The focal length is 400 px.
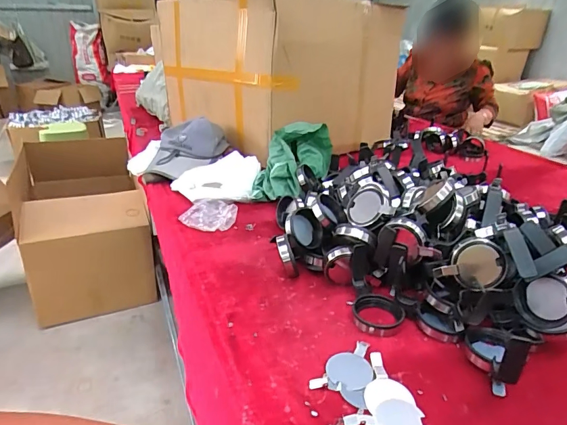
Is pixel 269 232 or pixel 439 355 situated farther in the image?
pixel 269 232

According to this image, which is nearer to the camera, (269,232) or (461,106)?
(269,232)

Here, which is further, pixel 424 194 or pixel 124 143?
pixel 124 143

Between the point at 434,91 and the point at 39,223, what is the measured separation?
1.86 meters

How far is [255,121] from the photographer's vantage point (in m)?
1.09

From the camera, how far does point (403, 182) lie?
71.5 centimetres

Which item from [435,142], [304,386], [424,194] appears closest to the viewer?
[304,386]

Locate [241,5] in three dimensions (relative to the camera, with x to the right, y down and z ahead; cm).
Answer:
(-10.2, -50.0, 97.8)

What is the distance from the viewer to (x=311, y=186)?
86.2 centimetres

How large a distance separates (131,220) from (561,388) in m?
1.31

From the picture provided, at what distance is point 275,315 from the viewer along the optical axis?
55.8cm

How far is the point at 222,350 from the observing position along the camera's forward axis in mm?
496

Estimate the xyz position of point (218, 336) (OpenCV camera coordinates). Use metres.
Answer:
(-0.082, 0.158, 0.514)

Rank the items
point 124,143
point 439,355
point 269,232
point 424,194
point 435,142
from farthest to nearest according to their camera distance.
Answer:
point 124,143, point 435,142, point 269,232, point 424,194, point 439,355

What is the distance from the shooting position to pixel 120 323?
1433 millimetres

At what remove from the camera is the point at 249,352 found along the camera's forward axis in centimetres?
49.4

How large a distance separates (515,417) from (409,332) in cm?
14.6

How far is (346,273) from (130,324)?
1.06 metres

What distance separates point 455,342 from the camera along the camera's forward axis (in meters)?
0.52

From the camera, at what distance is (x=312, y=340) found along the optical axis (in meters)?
0.52

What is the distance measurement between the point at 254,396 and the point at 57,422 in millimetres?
210

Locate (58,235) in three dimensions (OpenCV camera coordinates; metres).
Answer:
(-0.784, 0.079, 1.408)

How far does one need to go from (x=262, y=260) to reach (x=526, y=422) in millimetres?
414
